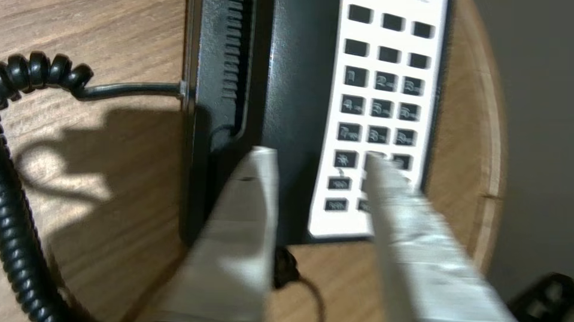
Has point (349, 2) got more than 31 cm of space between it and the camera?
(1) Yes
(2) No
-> (2) No
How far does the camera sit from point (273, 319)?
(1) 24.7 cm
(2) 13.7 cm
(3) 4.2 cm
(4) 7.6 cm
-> (1) 24.7 cm
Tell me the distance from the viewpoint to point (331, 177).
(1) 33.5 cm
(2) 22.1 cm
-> (2) 22.1 cm
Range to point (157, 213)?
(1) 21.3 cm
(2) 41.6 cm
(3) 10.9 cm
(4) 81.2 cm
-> (1) 21.3 cm
